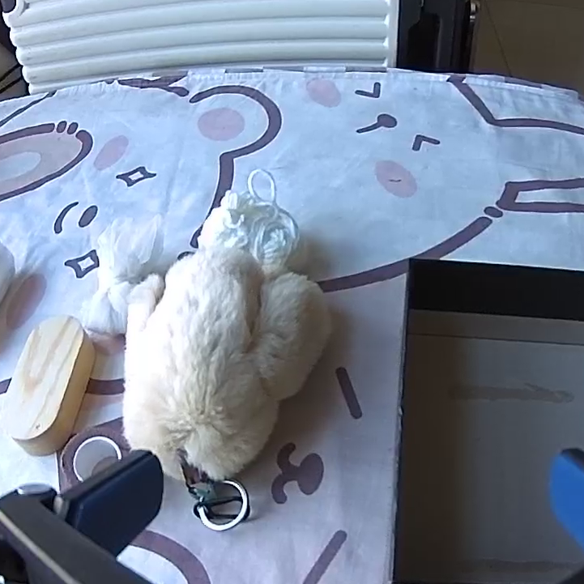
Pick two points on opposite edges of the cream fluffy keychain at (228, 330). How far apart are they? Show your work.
Actual span ~ 12.3 cm
Opposite edges: (125, 374), (321, 292)
Span in pixels = sqrt((321 - 125)**2 + (374 - 292)**2) = 212 px
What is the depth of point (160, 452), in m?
0.288
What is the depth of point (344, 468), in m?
0.328
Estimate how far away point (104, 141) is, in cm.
52.2
